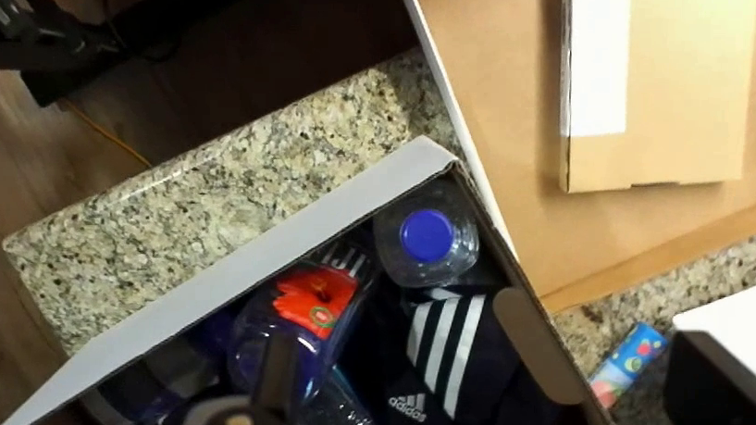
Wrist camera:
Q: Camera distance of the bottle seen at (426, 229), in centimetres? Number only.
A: 37.8
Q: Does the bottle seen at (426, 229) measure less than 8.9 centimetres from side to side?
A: Yes
